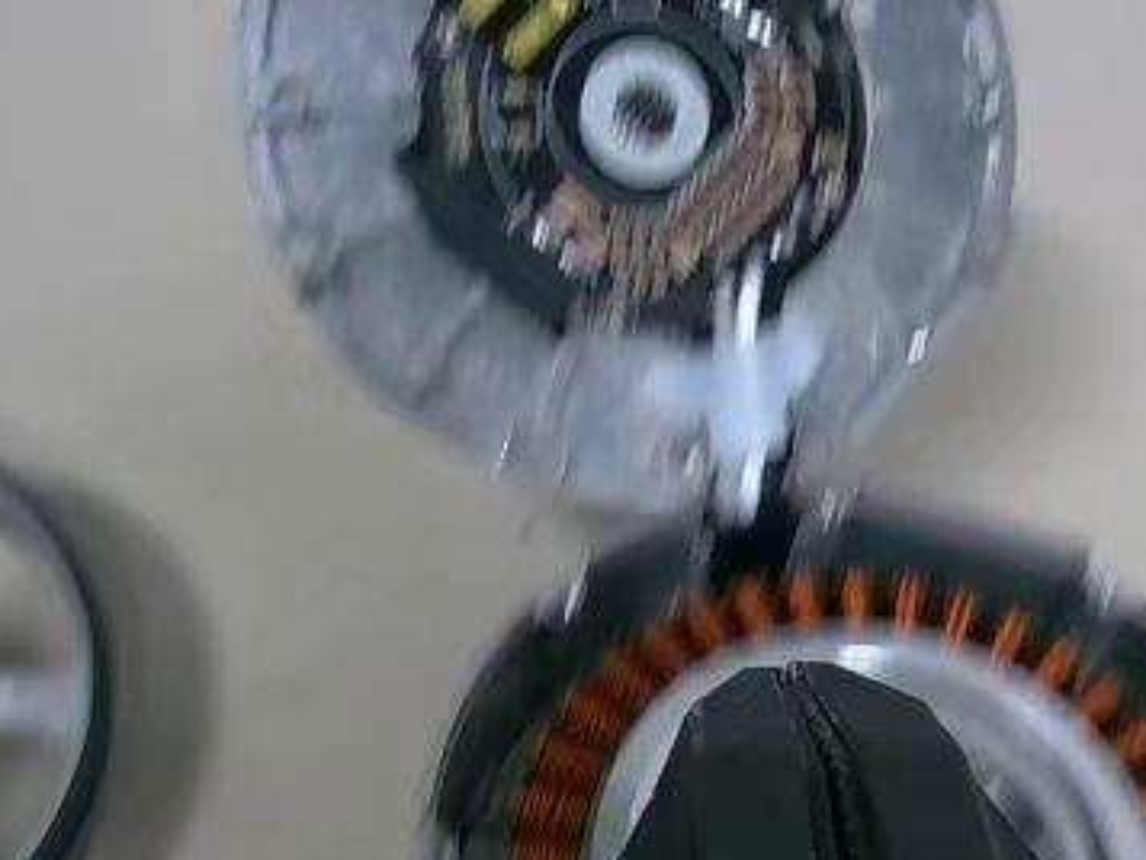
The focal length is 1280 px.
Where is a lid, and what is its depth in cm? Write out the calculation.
Position in the image: (630, 81)
Endpoints: (251, 154), (1012, 154)
Apparent size = 1012 − 251 = 761 px
True size ≈ 9.2 cm
Distance = focal length × true size ÷ apparent size = 1280 × 9.2 ÷ 761 = 15.5 cm
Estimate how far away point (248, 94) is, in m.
0.137
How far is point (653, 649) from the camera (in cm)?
14.5
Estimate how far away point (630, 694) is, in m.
0.141
